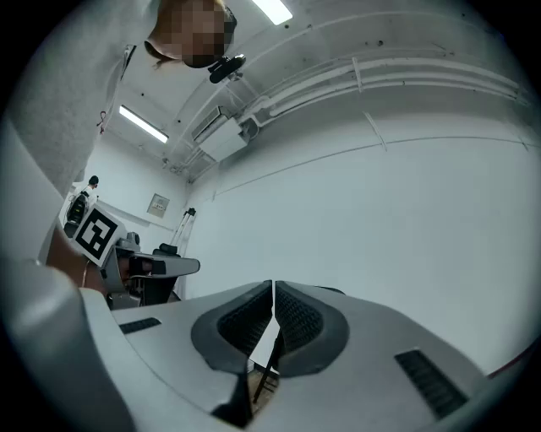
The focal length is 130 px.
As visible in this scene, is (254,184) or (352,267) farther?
(254,184)

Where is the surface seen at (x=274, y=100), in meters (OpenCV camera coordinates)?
(0.029, -1.355, 1.197)

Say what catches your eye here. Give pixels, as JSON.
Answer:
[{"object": "chair leg", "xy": [268, 371]}]

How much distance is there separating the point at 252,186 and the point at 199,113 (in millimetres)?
1752

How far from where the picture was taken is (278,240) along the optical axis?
1.10 metres

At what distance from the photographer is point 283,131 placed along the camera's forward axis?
1.69 m

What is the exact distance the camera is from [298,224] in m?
1.04

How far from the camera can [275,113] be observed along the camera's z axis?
133.1 centimetres

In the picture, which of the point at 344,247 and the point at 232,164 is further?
the point at 232,164

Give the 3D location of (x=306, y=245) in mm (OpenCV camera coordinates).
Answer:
(264, 229, 943)

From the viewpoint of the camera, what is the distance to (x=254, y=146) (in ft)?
6.57

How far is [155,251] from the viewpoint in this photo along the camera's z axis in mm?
1637

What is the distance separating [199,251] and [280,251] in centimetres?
142.3

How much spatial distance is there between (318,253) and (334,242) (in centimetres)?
13.9

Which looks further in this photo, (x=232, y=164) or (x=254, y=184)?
(x=232, y=164)

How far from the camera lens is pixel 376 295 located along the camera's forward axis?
56.2 centimetres

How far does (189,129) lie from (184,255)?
2440 mm

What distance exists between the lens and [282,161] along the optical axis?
4.736ft
